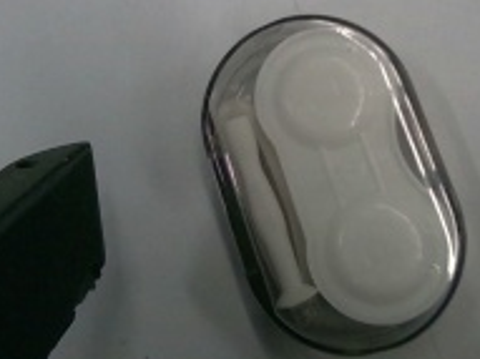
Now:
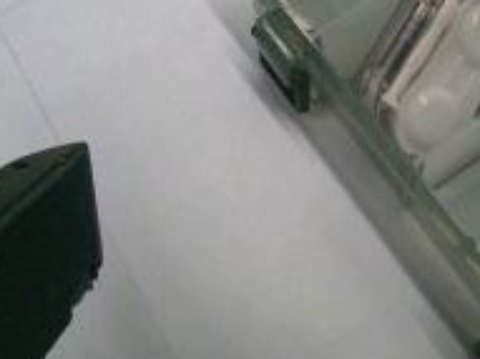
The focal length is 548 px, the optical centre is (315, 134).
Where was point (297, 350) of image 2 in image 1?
out of view
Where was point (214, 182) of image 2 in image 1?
out of view
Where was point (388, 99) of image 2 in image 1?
moved
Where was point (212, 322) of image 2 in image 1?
out of view
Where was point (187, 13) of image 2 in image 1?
out of view
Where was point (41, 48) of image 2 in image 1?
out of view
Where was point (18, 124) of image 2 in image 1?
out of view
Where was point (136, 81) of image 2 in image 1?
out of view
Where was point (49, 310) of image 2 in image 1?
on the gripper
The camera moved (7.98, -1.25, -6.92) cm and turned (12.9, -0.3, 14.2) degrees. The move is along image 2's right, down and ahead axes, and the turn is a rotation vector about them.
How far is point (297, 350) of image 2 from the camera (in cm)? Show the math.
In image 1: out of view, so can't triangulate
Estimated depth ≈ 16.8 cm
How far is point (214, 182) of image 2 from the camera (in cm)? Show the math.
In image 1: out of view, so can't triangulate
Estimated depth ≈ 19.1 cm
